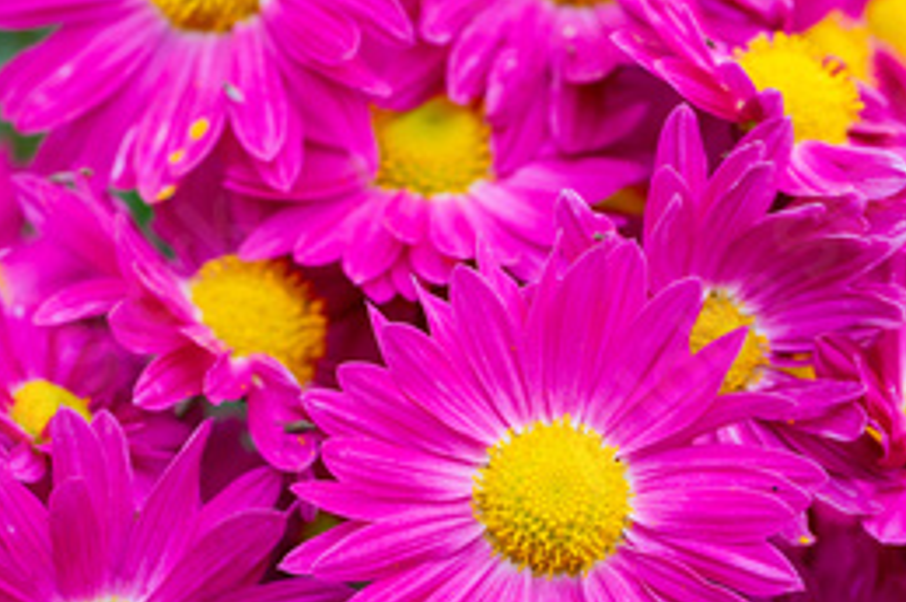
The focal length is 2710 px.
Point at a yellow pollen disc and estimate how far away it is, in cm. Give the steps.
Pixel: (554, 498)
Edges: (487, 453), (617, 544)
Apparent span = √((617 − 487)² + (544 − 453)²) = 159 px
Physical span ≈ 1.6 cm
Distance from the camera = focal length × physical span ÷ apparent span = 2710 × 1.6 ÷ 159 = 27.3 cm
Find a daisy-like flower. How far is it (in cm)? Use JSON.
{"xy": [547, 509], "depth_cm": 28.1}
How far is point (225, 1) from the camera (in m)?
0.314
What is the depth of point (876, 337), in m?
0.293
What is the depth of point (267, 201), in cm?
30.6
